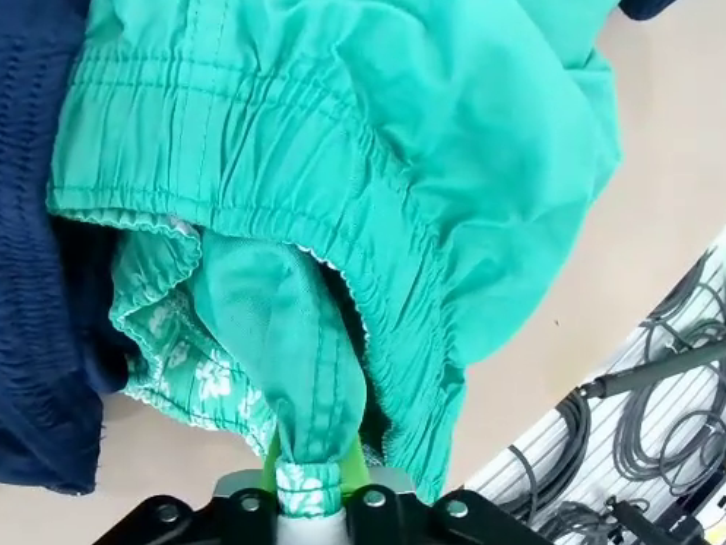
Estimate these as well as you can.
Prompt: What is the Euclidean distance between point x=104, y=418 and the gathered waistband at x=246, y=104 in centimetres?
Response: Estimated: 17.6 centimeters.

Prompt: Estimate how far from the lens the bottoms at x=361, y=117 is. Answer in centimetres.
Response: About 11.5 centimeters.

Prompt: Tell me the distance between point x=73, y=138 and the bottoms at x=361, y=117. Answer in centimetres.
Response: It's about 6.7 centimeters.

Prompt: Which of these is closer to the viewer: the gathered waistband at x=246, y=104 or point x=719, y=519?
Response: The gathered waistband at x=246, y=104, by the look of it.

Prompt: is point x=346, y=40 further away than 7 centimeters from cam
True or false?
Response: true

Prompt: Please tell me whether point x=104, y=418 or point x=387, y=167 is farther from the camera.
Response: Point x=104, y=418 is further.

